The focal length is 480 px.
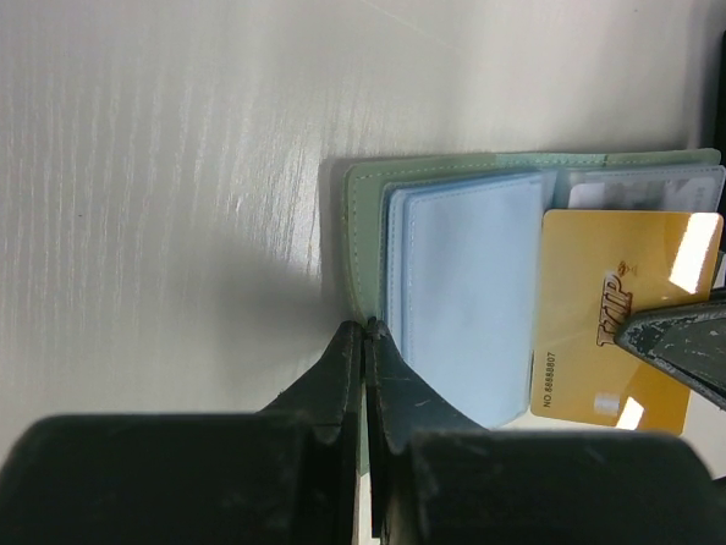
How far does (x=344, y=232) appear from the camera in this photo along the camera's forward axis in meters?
0.138

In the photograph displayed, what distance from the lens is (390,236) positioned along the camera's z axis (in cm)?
13.8

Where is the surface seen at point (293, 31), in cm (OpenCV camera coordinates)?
(-1.7, -5.9, 11.7)

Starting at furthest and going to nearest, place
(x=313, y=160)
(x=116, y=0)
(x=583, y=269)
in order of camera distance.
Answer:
1. (x=583, y=269)
2. (x=313, y=160)
3. (x=116, y=0)

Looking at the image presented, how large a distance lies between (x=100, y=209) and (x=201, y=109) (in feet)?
0.108

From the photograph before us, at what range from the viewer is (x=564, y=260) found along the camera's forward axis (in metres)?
0.166

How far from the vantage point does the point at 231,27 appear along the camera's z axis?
0.110m

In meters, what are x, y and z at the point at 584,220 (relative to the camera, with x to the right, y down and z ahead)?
(0.075, -0.018, 0.161)

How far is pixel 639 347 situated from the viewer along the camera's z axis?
16.3cm

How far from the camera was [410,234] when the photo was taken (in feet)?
0.456

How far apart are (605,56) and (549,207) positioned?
5.7 centimetres

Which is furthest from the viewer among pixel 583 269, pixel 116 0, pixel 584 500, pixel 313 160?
pixel 583 269

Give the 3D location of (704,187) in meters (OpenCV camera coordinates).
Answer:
(0.119, -0.030, 0.164)

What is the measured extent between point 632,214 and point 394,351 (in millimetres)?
99

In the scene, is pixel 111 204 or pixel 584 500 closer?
pixel 584 500

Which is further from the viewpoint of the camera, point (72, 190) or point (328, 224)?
point (328, 224)

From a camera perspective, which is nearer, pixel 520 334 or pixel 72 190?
pixel 72 190

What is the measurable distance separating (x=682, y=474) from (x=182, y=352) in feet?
0.395

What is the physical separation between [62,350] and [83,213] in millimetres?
34

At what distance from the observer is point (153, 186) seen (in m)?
0.113

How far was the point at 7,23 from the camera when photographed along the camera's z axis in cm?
9.2

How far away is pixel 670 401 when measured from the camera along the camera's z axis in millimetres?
170

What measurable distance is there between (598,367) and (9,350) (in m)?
0.181
